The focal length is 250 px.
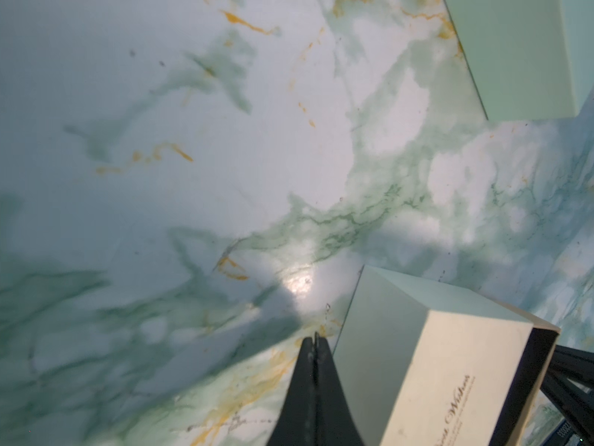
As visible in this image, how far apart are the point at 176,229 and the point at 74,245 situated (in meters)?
0.025

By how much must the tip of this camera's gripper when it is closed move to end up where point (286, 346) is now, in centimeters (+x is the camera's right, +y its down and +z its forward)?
(-0.8, 0.1, 1.0)

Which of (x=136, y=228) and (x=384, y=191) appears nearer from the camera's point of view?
(x=136, y=228)

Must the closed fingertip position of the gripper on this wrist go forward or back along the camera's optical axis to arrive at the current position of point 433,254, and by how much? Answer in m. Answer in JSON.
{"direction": "forward", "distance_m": 0.039}

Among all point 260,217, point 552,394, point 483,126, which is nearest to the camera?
point 260,217

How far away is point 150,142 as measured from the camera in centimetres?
7.0

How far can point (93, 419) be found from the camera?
0.081 meters

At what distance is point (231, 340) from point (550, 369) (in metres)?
0.204

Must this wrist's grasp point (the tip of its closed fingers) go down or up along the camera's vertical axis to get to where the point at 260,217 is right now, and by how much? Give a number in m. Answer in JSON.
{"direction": "up", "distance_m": 0.049}

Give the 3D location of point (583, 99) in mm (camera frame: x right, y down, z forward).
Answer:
(123, -50, 100)

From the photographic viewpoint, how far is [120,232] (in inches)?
2.86

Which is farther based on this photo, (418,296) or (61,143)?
(418,296)

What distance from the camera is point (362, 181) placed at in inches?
4.09

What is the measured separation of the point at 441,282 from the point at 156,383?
144 millimetres

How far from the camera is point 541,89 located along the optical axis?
102mm

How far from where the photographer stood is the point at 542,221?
186 millimetres

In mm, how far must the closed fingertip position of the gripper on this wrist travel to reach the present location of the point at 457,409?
74

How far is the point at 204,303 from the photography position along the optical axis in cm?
8.8

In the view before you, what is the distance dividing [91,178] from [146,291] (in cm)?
3.4

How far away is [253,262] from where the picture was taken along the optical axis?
0.300 feet

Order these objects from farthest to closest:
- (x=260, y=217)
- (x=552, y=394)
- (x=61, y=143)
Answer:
1. (x=552, y=394)
2. (x=260, y=217)
3. (x=61, y=143)

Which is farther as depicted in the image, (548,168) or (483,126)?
(548,168)

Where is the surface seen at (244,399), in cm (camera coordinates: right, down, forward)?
(-2.1, 6.6, 10.4)

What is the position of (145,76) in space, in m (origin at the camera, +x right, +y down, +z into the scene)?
(-0.040, -0.036, 0.066)

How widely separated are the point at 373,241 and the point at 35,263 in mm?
113

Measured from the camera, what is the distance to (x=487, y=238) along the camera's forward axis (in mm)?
156

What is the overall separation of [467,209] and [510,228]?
0.055 m
